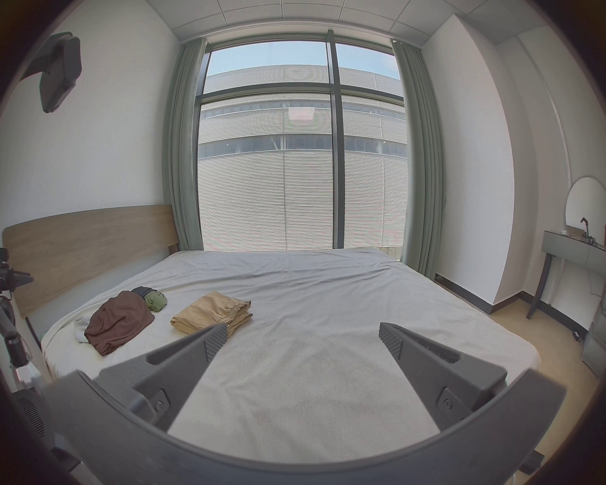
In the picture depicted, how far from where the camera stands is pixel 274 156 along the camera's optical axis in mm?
1452

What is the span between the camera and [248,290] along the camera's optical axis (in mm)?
756

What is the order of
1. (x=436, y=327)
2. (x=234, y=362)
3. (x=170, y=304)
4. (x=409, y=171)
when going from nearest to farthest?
1. (x=234, y=362)
2. (x=436, y=327)
3. (x=170, y=304)
4. (x=409, y=171)

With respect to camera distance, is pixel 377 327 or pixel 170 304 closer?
pixel 377 327

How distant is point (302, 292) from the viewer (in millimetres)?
744

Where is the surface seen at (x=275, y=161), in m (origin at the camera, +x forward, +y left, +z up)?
(1.463, 0.262, 0.777)

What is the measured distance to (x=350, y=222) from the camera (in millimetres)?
1520

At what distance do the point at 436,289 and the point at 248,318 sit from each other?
89.2cm

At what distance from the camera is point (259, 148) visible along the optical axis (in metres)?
1.427

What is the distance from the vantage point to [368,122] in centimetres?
134.3

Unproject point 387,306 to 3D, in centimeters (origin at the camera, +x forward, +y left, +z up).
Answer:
(60.0, -34.8, -25.9)

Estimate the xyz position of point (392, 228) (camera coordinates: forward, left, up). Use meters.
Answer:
(1.536, -0.912, 0.145)

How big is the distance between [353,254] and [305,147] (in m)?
1.098

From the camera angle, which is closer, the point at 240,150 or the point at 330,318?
the point at 330,318

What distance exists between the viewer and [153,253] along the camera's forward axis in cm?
108.6

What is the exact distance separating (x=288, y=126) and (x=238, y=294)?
5.066 feet

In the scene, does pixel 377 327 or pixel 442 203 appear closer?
pixel 377 327

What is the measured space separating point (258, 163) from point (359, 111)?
1142mm

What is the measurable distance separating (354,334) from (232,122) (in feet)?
6.419

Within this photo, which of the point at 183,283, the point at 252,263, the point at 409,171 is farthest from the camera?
the point at 409,171

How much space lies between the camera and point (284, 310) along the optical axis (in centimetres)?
61.0

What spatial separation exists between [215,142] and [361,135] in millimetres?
1460

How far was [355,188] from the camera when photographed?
146.3cm
